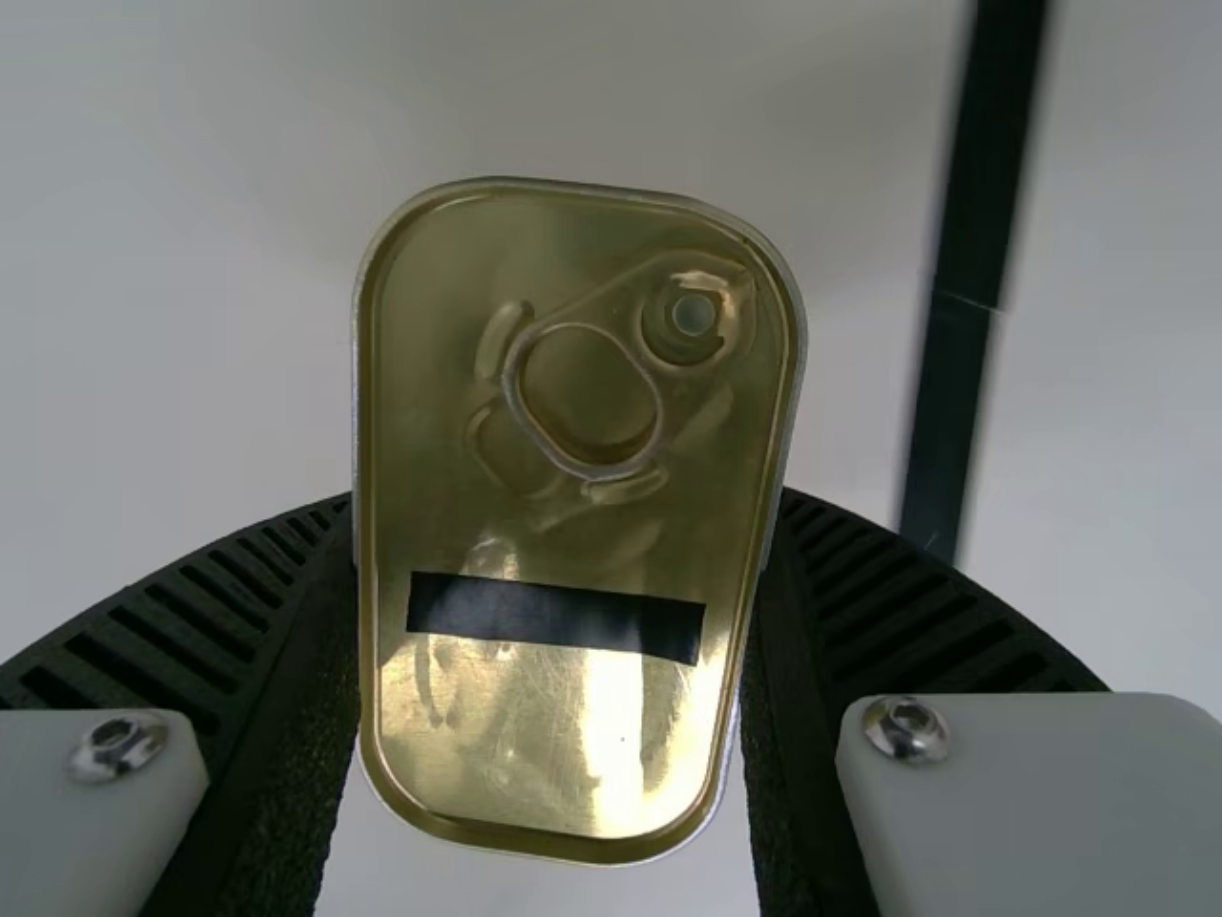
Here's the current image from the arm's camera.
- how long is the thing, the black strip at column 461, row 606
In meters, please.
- 0.038 meters.
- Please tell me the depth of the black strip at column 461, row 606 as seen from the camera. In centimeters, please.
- It's roughly 9.7 centimeters from the lens.
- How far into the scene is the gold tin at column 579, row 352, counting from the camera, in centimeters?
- 9.0 centimeters.
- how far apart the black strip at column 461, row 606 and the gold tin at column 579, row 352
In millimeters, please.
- Best guess: 36 millimeters.
